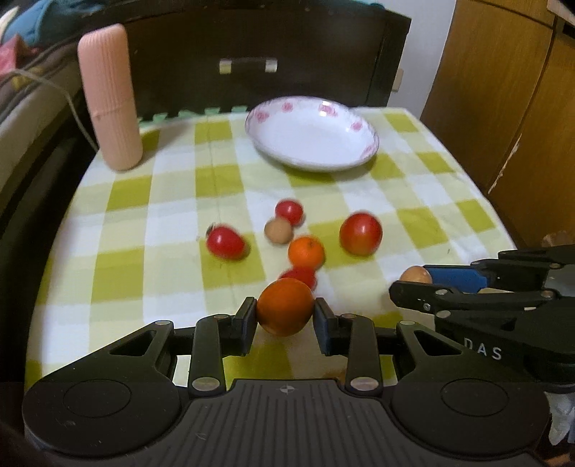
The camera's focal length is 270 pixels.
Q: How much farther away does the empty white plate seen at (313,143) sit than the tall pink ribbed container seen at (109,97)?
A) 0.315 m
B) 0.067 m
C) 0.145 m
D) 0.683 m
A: C)
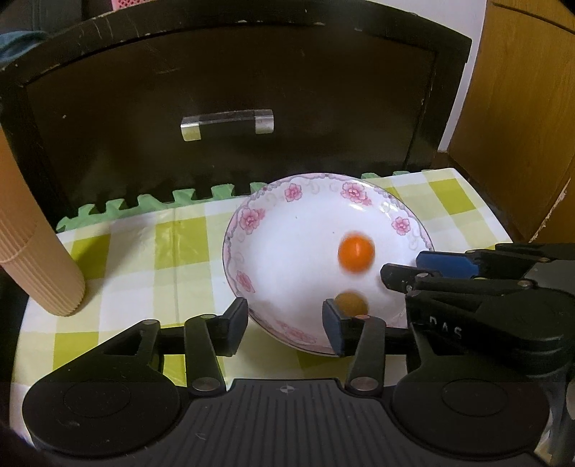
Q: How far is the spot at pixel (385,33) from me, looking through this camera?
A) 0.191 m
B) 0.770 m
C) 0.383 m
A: A)
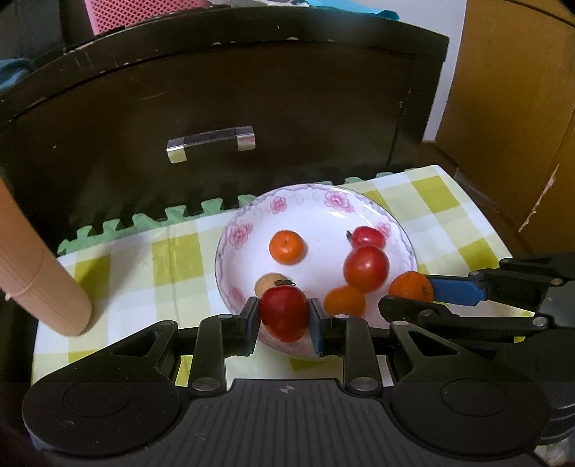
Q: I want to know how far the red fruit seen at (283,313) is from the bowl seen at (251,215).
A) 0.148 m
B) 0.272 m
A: A)
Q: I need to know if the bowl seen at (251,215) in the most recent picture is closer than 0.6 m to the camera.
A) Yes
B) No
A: A)
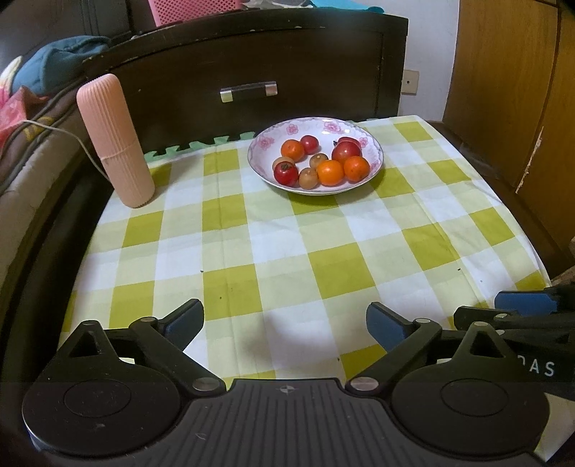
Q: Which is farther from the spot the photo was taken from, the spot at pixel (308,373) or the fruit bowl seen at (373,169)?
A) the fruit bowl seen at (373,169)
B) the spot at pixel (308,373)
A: A)
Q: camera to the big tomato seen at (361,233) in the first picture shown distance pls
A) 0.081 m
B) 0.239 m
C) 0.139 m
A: B)
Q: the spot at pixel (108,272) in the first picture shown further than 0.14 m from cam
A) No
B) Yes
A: B)
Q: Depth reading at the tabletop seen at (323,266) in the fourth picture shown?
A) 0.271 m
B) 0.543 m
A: A)
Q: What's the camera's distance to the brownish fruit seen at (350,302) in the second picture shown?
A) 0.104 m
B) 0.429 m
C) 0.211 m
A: C)
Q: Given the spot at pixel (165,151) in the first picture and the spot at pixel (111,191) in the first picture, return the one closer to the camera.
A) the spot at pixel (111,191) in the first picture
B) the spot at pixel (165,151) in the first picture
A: A)
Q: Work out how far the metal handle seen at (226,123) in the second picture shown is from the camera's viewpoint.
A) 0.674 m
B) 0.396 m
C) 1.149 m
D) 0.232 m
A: D)
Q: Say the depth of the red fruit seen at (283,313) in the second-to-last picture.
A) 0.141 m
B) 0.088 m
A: A)
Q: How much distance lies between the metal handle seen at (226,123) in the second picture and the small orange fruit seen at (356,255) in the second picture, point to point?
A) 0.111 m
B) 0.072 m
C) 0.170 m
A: C)
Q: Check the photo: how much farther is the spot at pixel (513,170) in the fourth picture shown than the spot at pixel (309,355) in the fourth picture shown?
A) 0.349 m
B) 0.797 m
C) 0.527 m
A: A)
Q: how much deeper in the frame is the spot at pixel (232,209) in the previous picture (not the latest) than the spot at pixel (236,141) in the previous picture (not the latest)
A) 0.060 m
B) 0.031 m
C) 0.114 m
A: A)
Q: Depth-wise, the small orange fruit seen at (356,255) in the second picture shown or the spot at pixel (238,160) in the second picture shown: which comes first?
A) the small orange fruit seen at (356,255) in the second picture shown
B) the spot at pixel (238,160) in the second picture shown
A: A)
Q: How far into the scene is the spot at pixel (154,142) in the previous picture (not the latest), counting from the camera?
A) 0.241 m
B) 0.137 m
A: A)
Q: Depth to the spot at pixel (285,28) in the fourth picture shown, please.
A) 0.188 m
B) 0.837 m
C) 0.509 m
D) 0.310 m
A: D)
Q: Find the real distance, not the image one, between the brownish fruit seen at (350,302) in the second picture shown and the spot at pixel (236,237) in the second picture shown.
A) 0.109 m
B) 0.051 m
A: A)
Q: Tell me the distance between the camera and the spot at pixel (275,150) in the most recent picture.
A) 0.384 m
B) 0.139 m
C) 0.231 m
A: A)
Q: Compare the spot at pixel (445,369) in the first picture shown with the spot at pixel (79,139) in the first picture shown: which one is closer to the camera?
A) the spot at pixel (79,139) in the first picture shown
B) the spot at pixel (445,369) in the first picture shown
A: B)
